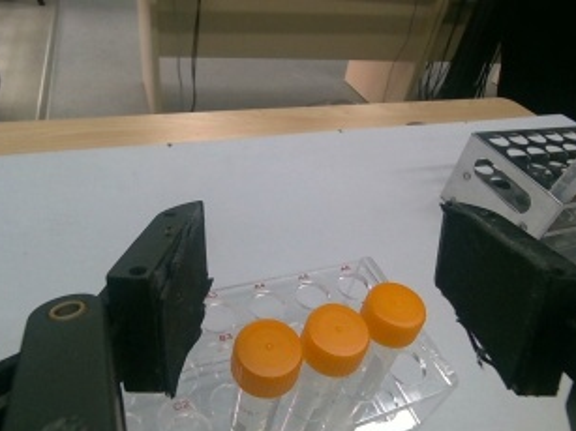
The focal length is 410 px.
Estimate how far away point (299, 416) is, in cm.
15.3
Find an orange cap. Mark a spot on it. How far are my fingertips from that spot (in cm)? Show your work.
Where the fingertips would meet: pixel (318, 247), depth ≈ 11.2 cm
Orange cap: pixel (265, 351), depth ≈ 11.7 cm
Ahead = object depth − fingertip depth = 11.7 − 11.2 = 0.5 cm
Right of the fingertips ≈ -1.5 cm
Down from the fingertips ≈ 3.0 cm
Total distance = √(ahead² + right² + down²) = √(0.5² + (-1.5)² + 3.0²) = 3.4 cm
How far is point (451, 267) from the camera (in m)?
0.105
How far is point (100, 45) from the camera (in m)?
2.308
